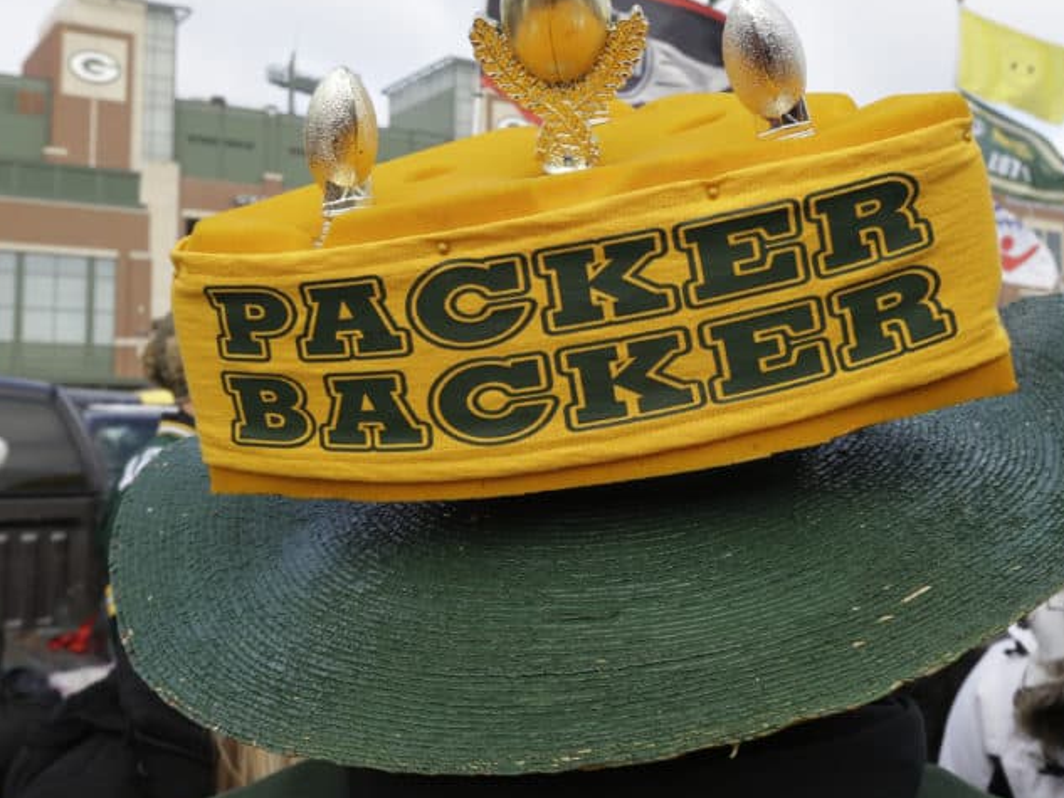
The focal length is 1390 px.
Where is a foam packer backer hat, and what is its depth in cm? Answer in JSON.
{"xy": [616, 430], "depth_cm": 61.3}
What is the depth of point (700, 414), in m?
0.610
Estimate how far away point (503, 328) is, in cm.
61.6
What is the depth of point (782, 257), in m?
0.606
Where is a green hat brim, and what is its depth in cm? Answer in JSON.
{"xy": [642, 582], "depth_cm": 61.2}
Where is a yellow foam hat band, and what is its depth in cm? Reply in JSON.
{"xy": [597, 303], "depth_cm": 61.0}
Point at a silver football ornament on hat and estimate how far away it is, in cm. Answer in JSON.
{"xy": [558, 46], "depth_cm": 68.0}
